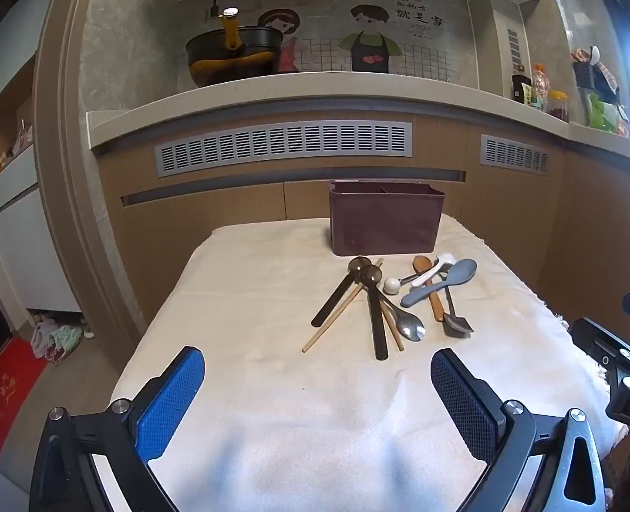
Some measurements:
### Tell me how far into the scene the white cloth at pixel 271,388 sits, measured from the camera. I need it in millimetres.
It's roughly 214 mm from the lens.

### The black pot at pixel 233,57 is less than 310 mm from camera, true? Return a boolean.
False

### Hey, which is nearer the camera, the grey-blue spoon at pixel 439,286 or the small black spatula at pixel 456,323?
The small black spatula is nearer the lens.

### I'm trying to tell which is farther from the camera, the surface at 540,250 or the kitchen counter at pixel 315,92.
Probably the surface at 540,250.

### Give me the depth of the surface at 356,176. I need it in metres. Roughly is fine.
0.57 m from the camera.

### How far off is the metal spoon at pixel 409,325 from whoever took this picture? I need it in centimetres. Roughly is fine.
I'd estimate 27 cm.

